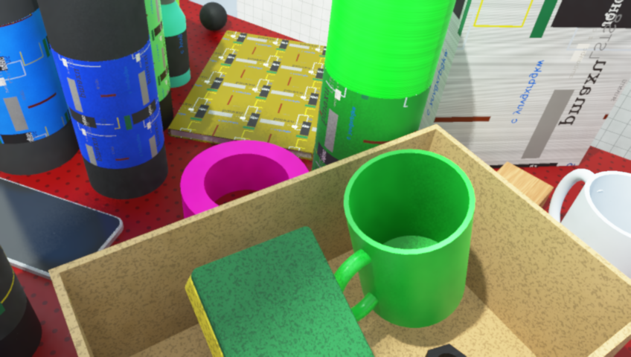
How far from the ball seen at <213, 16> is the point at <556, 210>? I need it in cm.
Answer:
50.9 cm
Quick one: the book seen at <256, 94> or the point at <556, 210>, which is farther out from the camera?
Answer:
the book seen at <256, 94>
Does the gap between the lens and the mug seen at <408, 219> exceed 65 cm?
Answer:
nope
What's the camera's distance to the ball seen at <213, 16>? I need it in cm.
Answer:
71.6 cm
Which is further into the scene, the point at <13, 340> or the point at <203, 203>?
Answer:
the point at <203, 203>
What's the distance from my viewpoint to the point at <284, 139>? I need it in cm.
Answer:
56.1 cm
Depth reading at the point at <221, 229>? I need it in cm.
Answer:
34.2 cm
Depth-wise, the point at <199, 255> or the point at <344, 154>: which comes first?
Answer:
the point at <199, 255>
